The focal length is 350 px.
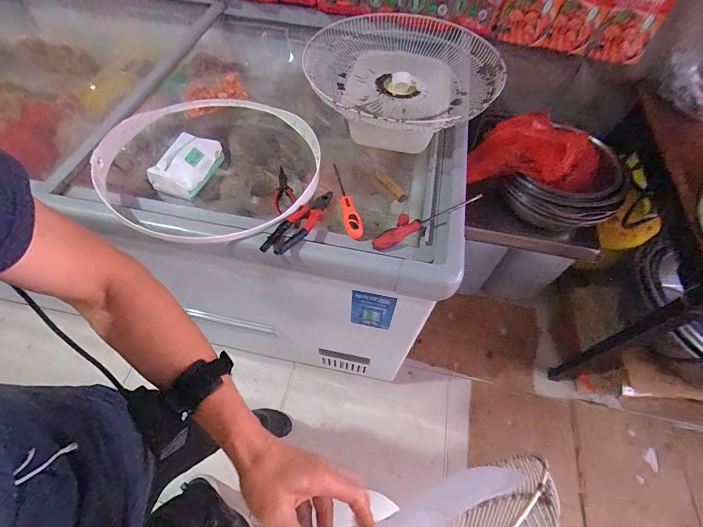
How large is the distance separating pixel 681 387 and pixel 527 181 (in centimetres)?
83.2

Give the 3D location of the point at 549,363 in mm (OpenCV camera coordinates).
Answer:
(744, 376, 1308)

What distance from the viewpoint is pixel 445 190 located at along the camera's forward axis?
2.770ft

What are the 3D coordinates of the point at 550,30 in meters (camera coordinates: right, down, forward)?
(0.570, -0.665, 0.994)

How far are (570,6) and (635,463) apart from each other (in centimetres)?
145.4

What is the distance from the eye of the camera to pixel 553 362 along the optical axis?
1.310 m

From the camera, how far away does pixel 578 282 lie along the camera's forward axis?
54.84 inches

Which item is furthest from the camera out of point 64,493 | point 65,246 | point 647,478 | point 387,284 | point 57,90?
point 57,90

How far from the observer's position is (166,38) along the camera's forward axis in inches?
47.72

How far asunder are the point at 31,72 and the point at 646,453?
8.258 feet

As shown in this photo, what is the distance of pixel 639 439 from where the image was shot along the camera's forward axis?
3.930 feet

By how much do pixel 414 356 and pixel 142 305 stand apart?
1.176m

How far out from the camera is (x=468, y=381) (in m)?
1.298

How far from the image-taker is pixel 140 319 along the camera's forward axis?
1.211 feet

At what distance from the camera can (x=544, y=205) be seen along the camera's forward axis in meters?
1.046

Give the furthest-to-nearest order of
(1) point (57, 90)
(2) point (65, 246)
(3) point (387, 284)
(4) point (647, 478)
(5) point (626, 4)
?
1. (1) point (57, 90)
2. (4) point (647, 478)
3. (5) point (626, 4)
4. (3) point (387, 284)
5. (2) point (65, 246)

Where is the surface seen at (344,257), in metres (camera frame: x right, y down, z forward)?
(-0.013, -0.011, 0.648)

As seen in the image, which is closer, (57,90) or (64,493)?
(64,493)

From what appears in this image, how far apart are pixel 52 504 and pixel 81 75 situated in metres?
1.457

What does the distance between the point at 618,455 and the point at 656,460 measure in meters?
0.115

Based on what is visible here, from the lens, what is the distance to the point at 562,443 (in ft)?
3.978

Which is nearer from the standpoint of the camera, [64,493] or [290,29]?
[64,493]
